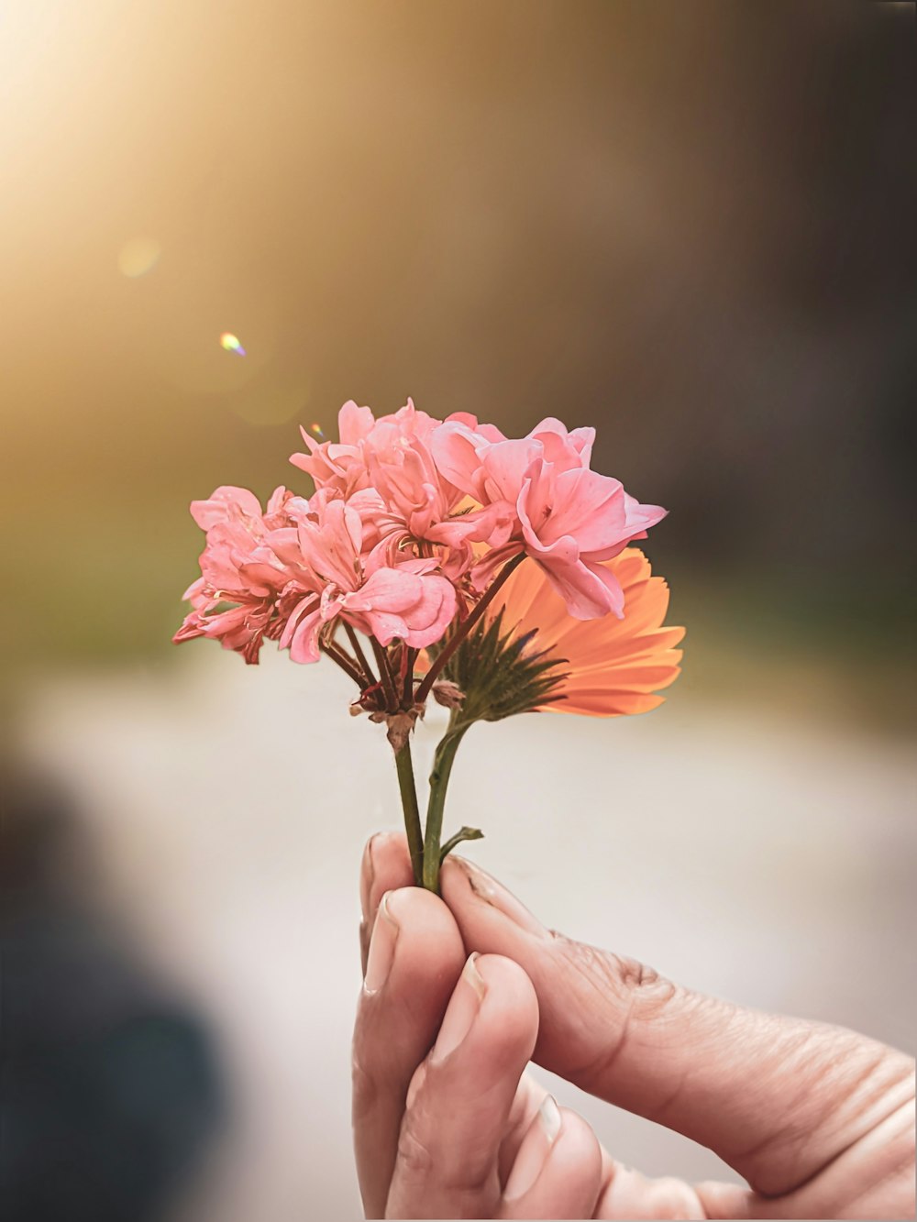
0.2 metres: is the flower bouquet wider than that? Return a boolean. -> False
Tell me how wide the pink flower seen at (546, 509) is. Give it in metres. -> I'd say 0.036 metres.
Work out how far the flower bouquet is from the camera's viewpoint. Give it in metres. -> The flower bouquet sits about 0.206 metres away.
